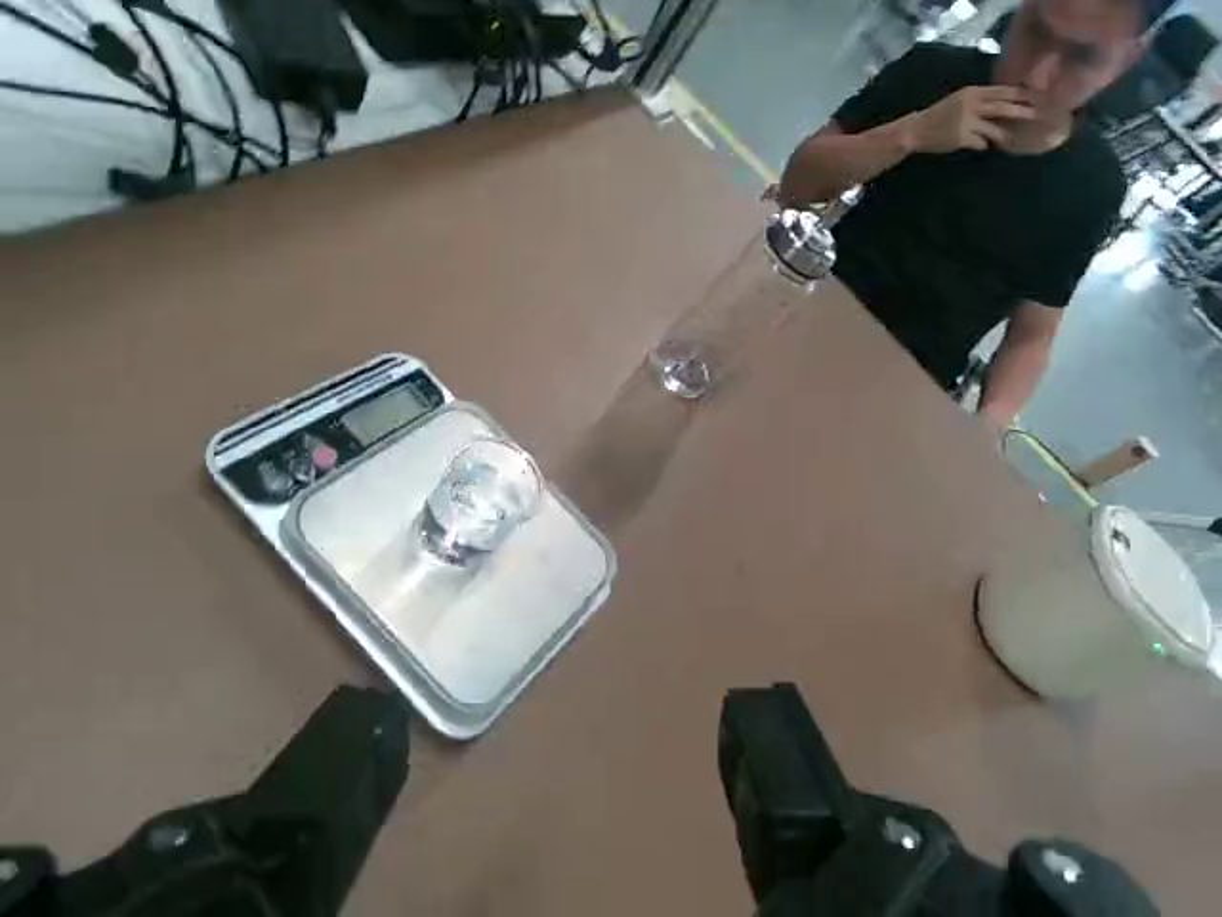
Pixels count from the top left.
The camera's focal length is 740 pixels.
Euclidean the scale at column 403, row 535–the person at column 974, row 184 (metres): 1.181
approx. length of the scale (metres): 0.204
breadth of the scale (metres): 0.125
larger camera distance the scale or the person: person
